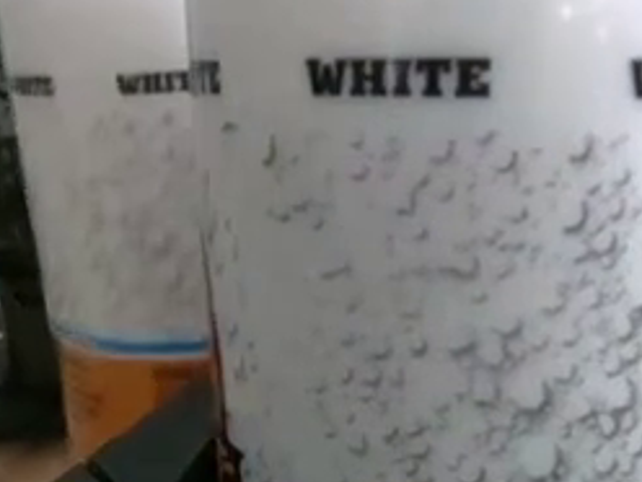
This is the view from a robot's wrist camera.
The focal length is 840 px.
- the spot at 185,86 z-depth: 10.7 cm
- the spot at 151,167 depth value: 10.9 cm
- nearer to lens (the spot at 387,444 / the spot at 53,216): the spot at 387,444
- shallower of the spot at 130,301 and the spot at 441,413: the spot at 441,413
